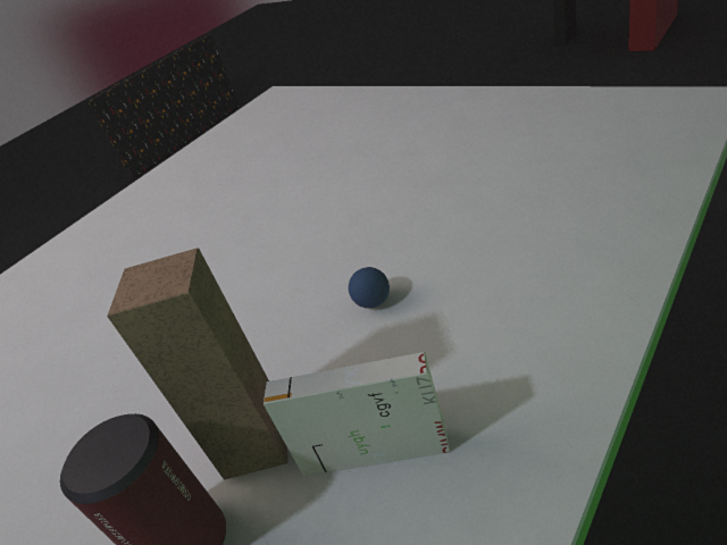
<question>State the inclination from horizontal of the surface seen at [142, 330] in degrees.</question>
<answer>90</answer>
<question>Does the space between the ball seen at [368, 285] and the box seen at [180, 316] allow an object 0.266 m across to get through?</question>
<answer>no</answer>
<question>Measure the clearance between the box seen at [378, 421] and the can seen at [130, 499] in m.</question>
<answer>0.067</answer>
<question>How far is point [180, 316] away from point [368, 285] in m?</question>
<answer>0.237</answer>
